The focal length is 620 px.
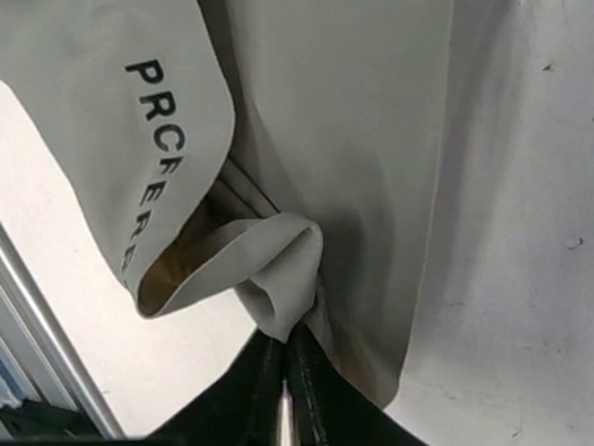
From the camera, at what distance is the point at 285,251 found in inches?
5.17

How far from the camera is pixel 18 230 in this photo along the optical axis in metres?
0.227

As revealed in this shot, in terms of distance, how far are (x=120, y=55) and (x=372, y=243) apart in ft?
0.221

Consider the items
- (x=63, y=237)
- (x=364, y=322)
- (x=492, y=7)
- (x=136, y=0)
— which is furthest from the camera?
(x=63, y=237)

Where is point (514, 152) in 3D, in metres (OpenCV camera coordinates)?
(0.040, -0.013, 0.114)

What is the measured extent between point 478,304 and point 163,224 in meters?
0.071

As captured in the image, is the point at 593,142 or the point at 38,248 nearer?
the point at 593,142

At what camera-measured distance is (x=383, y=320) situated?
0.145m

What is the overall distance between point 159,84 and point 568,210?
86 millimetres

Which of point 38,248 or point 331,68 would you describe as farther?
point 38,248

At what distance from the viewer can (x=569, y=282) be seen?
0.401 feet

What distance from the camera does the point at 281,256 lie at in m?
0.131

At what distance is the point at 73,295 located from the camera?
232 millimetres

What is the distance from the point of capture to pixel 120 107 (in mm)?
136

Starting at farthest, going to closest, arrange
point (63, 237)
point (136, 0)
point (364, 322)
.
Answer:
point (63, 237), point (364, 322), point (136, 0)

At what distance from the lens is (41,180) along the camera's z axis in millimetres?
201

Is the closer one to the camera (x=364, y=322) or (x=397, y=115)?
(x=397, y=115)

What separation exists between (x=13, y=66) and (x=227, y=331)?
96 mm

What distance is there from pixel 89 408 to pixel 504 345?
0.202m

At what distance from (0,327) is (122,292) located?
101 millimetres

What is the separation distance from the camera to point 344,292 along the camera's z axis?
0.146 meters

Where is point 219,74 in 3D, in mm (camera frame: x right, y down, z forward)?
(-16, -31, 130)

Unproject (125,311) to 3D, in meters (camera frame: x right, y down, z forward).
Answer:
(-0.060, 0.031, 0.217)
